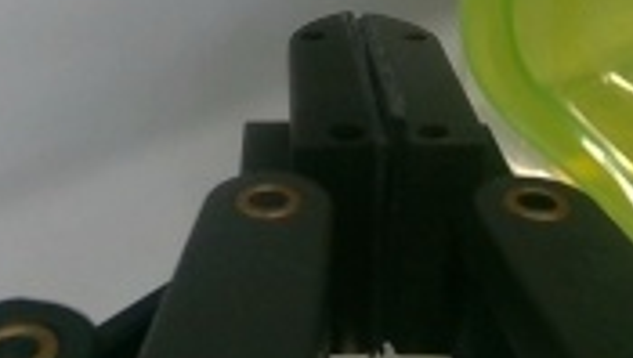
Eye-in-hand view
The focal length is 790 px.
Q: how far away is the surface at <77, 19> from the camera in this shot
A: Estimated at 0.188 meters.
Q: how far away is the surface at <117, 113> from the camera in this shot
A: Estimated at 0.176 meters.
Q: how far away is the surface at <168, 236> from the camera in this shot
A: Estimated at 0.163 meters.
